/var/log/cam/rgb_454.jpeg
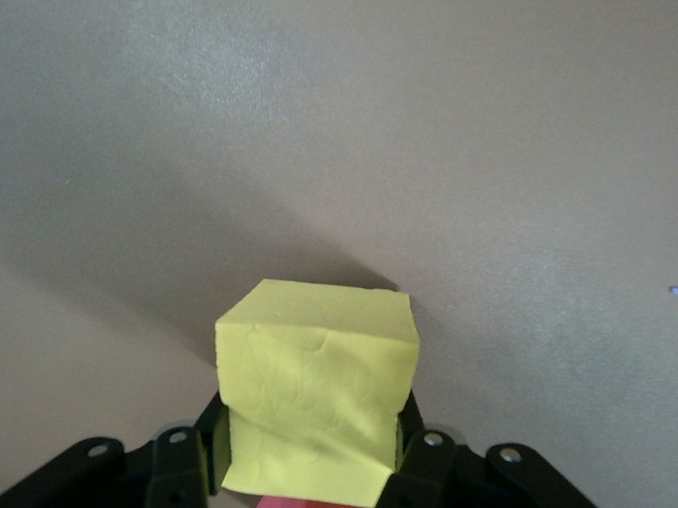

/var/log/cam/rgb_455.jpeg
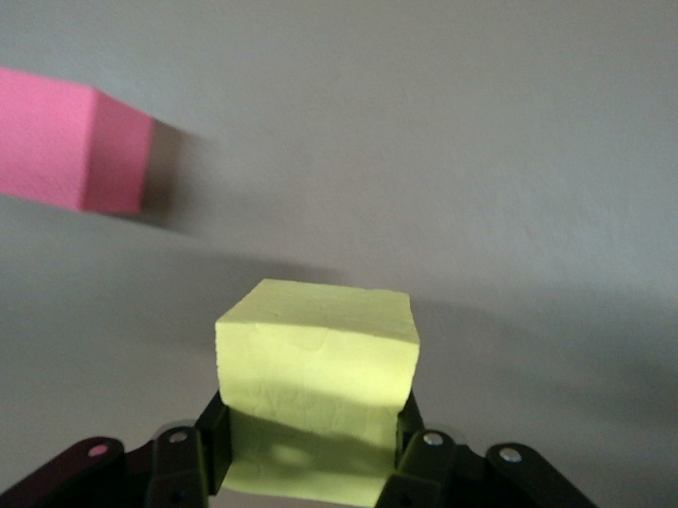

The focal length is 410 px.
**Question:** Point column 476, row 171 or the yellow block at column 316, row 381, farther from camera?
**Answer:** point column 476, row 171

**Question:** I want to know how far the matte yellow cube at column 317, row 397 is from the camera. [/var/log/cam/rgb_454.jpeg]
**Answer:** 0.13 metres

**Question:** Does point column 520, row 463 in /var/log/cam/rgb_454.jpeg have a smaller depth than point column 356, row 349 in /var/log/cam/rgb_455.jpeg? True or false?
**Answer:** true

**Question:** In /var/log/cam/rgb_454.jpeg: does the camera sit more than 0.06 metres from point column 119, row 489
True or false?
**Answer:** true

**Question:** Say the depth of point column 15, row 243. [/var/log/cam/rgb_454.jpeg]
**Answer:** 0.19 metres

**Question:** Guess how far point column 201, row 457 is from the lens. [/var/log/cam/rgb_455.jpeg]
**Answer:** 0.11 metres

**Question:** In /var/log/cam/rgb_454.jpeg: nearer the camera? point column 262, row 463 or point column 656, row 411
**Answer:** point column 262, row 463

